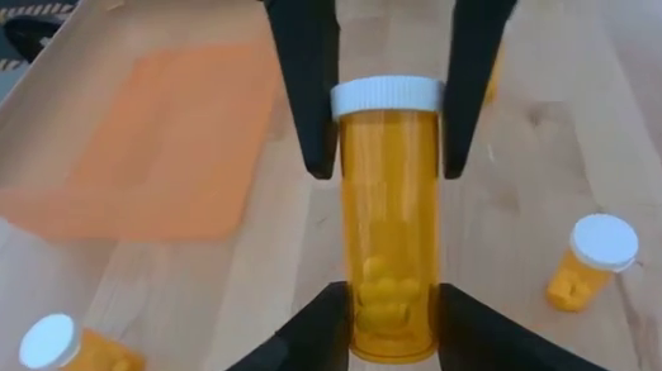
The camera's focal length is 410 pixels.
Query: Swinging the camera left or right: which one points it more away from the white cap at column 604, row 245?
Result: Left.
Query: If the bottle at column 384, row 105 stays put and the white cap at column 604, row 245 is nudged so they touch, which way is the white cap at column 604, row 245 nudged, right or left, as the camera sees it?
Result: Left.
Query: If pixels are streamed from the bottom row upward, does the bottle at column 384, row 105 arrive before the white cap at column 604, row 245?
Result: No.
